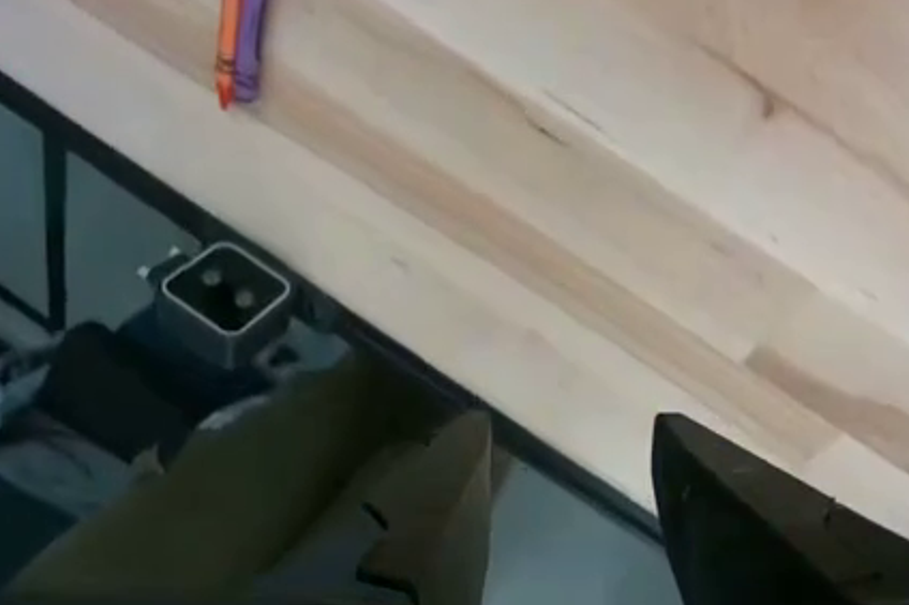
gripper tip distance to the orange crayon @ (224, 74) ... 257 millimeters
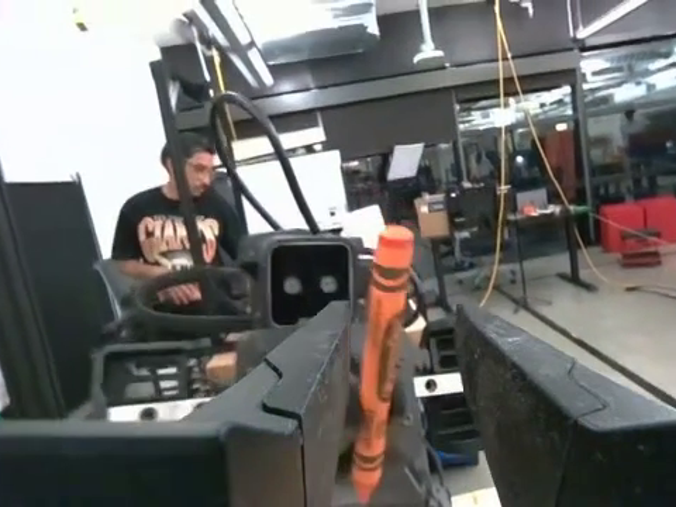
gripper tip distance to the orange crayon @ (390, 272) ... 17 millimeters
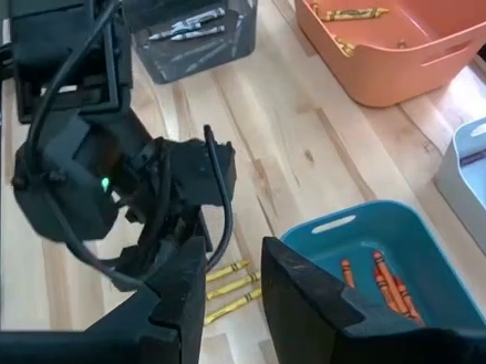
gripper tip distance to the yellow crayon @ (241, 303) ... 317 millimeters
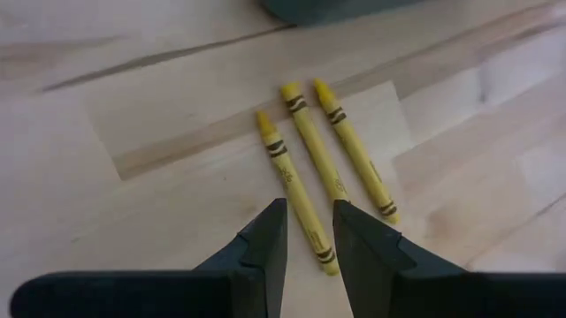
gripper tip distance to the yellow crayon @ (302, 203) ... 36 millimeters
